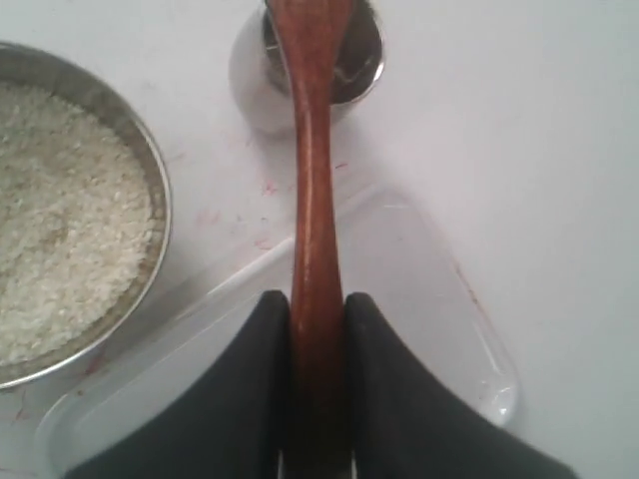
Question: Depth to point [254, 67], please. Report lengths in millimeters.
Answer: 264

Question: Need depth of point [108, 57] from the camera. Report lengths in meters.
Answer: 0.301

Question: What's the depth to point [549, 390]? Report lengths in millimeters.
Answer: 381

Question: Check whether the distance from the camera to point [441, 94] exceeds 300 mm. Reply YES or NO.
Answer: YES

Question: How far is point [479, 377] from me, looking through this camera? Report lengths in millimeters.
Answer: 359

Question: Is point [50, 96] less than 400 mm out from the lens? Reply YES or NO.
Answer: YES

